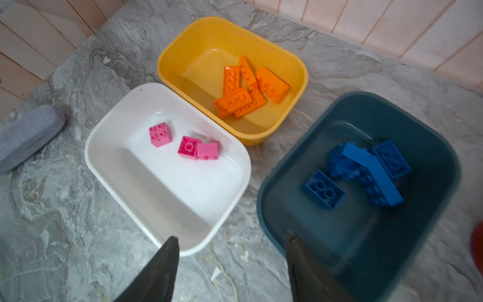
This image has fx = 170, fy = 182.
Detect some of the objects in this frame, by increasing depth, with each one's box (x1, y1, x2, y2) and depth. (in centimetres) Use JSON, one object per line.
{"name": "blue toy brick", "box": [341, 142, 374, 167], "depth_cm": 21.8}
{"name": "dark teal plastic bin", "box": [257, 92, 460, 302], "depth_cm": 23.0}
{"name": "blue toy brick", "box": [359, 157, 404, 207], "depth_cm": 23.2}
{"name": "blue toy brick", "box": [303, 170, 346, 210], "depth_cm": 24.8}
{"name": "blue toy brick", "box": [372, 140, 412, 179], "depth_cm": 25.2}
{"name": "pink toy brick", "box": [197, 143, 219, 160], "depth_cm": 27.2}
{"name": "white plastic bin", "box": [85, 83, 251, 256], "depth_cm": 28.8}
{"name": "pink toy brick", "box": [178, 136, 201, 160], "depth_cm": 29.3}
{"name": "pink toy brick", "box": [149, 123, 172, 147], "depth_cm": 29.9}
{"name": "orange toy brick", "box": [256, 66, 289, 103], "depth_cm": 30.3}
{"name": "orange toy brick", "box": [238, 56, 258, 91], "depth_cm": 30.8}
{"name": "orange toy brick", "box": [214, 87, 252, 118], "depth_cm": 31.1}
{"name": "orange toy brick", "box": [233, 89, 267, 119], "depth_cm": 31.3}
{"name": "orange toy brick", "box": [222, 65, 240, 96], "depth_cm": 33.6}
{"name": "yellow plastic bin", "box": [157, 17, 308, 145], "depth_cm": 36.5}

